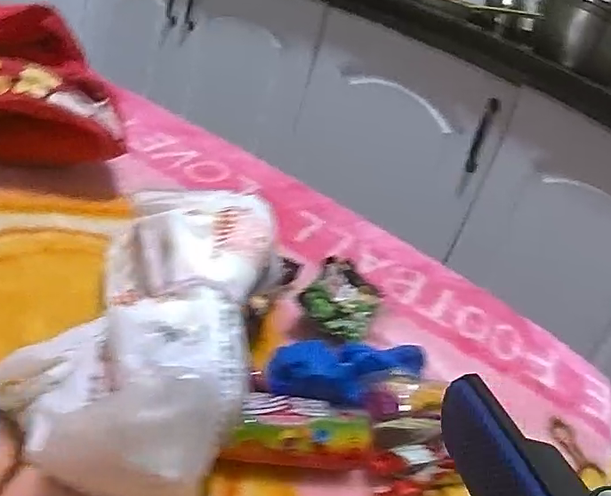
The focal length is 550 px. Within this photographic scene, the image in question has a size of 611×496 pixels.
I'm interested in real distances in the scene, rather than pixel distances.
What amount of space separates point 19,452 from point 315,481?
0.417ft

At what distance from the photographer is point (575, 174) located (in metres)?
0.76

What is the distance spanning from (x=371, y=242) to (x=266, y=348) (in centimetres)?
18.3

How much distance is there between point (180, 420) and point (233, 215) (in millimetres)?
103

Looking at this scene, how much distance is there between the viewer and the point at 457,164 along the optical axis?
884 millimetres

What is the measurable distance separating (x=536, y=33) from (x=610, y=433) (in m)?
0.91

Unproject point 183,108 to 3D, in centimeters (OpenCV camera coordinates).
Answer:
(-28.6, -33.7, 125.8)

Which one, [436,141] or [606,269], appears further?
[436,141]

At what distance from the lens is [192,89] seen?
1.22 m

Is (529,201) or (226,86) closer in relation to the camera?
(529,201)

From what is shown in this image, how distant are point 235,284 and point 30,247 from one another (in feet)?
0.53

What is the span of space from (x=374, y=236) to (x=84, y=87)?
262mm

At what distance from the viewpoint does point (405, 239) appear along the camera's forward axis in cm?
97.9

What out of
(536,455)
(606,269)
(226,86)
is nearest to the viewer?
(536,455)

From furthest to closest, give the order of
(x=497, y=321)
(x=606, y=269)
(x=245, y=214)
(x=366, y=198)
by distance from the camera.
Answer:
(x=366, y=198)
(x=606, y=269)
(x=497, y=321)
(x=245, y=214)

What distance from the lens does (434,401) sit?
0.25 metres

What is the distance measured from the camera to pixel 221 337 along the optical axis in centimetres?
18.0

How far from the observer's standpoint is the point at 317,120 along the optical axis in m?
1.04

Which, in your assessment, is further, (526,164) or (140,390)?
(526,164)

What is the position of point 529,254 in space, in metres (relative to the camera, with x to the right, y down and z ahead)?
(0.366, 0.011, 0.838)

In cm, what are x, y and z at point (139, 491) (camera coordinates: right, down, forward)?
(-4.8, 7.5, 15.0)

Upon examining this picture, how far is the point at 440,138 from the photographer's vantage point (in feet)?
2.92

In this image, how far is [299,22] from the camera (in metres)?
1.01
